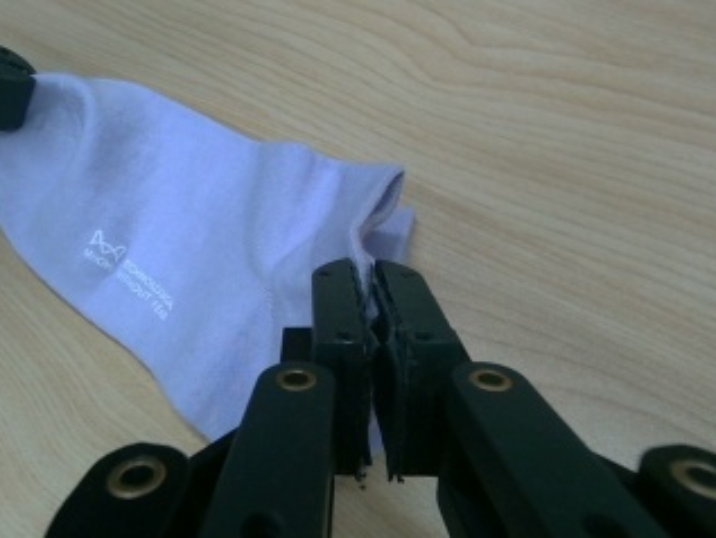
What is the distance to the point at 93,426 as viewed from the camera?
146mm

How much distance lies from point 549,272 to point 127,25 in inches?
8.93

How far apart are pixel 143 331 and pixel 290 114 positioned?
0.102 meters

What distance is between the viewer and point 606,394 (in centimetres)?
13.8

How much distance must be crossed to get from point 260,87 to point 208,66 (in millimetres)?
30

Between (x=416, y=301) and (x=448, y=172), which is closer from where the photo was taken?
(x=416, y=301)

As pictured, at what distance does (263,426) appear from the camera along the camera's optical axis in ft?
0.195

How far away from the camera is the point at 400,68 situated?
20.2 centimetres

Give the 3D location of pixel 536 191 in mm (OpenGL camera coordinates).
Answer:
(60, 26, -170)

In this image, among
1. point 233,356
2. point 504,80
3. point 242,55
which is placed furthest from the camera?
point 242,55

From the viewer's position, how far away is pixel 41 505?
137 mm

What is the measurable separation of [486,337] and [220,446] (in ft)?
0.325

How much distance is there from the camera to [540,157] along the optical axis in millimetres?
176

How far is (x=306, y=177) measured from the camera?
136mm

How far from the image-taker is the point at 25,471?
5.58 inches

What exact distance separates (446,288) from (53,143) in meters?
0.152

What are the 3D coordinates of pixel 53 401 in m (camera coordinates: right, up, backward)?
(-0.099, -0.043, -0.151)

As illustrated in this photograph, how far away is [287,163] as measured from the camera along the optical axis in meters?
0.142

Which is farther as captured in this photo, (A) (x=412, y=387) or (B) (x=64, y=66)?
(B) (x=64, y=66)

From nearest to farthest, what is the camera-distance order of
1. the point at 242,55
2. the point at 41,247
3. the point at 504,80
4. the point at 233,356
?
the point at 233,356 → the point at 41,247 → the point at 504,80 → the point at 242,55

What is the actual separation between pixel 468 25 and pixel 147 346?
18.0 centimetres

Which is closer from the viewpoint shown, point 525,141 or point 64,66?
point 525,141

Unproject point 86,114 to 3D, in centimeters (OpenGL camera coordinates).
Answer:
(-9.9, 5.6, -17.0)
